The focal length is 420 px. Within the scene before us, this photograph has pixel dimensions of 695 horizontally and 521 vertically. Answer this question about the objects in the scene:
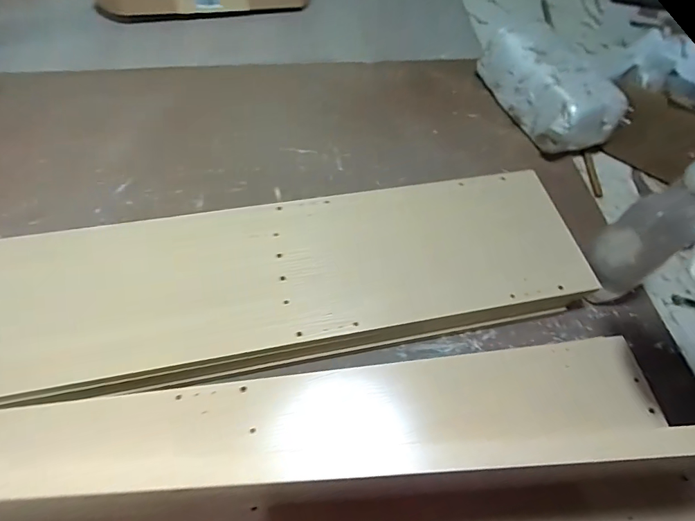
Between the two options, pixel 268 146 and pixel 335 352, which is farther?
pixel 268 146

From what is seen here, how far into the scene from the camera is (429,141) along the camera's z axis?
70.9 centimetres

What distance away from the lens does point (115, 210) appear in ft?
1.994

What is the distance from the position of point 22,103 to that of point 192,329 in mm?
516

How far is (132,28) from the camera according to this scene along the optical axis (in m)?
0.845

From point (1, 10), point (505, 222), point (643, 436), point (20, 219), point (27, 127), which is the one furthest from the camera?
point (1, 10)

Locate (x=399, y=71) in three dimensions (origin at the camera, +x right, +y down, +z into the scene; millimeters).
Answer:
(100, -365, 806)

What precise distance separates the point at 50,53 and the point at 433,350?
898 millimetres

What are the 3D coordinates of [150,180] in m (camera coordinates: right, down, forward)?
(-0.296, -0.120, 0.627)

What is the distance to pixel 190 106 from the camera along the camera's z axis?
66.7cm

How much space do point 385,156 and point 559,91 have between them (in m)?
0.289

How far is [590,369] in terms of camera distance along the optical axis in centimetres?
45.9

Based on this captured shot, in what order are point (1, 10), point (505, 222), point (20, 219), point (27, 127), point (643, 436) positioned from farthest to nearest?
point (1, 10)
point (27, 127)
point (20, 219)
point (505, 222)
point (643, 436)

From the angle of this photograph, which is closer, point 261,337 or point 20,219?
point 261,337

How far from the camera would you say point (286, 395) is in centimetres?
43.2

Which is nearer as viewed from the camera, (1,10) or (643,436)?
(643,436)

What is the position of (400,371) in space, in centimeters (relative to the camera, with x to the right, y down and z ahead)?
(5.9, 12.3, 46.2)

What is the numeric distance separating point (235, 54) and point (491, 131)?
22.84 inches

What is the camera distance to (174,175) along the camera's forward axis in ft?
2.077

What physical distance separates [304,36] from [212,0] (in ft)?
0.651

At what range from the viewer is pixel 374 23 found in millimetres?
912

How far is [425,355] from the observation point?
1.711 feet

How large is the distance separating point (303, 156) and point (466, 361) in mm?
413
